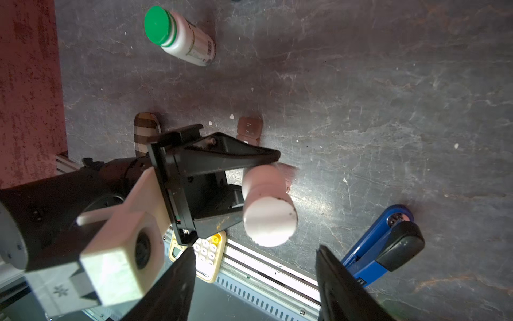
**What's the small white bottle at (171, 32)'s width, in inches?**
1.9 in

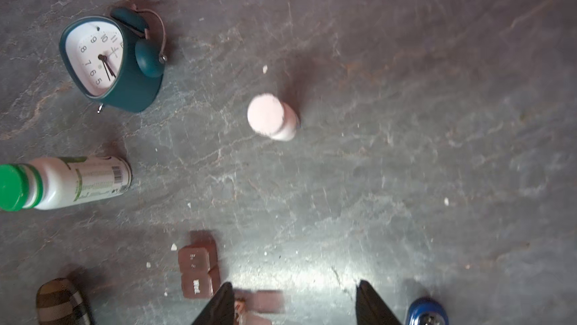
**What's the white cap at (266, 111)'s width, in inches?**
1.2 in

